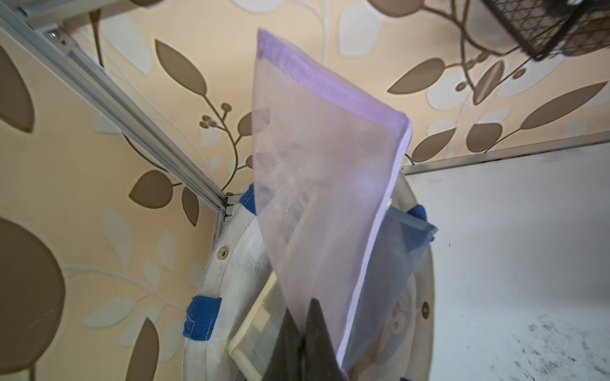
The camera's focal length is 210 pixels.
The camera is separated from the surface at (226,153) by 45.8 cm.
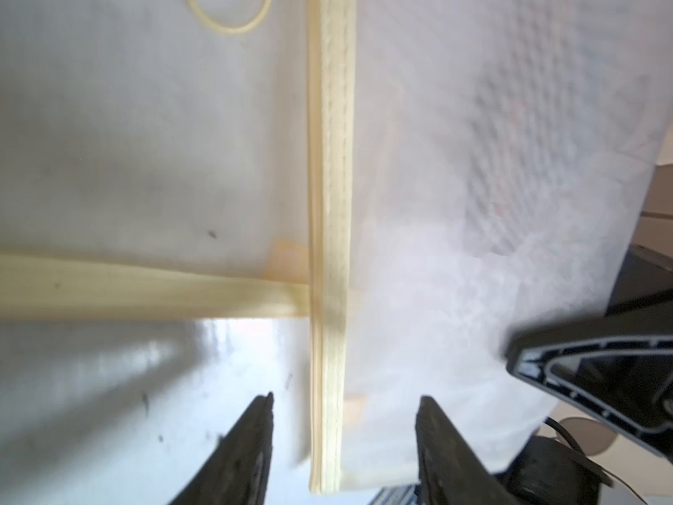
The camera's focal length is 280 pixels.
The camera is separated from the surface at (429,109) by 8.7 cm.
